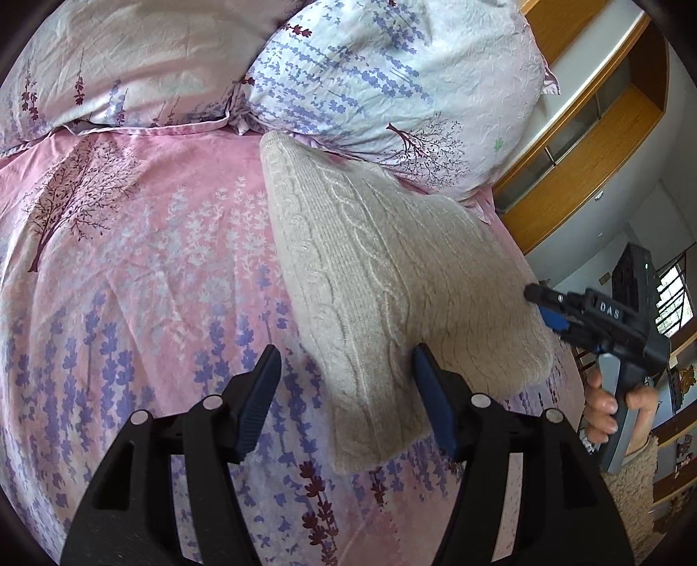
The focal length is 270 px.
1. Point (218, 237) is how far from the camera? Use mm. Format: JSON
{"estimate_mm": 147}
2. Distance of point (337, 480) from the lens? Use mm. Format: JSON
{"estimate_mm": 108}
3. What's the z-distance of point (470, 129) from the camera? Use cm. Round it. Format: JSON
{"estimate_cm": 26}
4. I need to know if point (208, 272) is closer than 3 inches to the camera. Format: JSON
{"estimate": false}
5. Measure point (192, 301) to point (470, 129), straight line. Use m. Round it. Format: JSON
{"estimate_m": 0.33}
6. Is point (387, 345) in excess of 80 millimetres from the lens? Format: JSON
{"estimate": true}
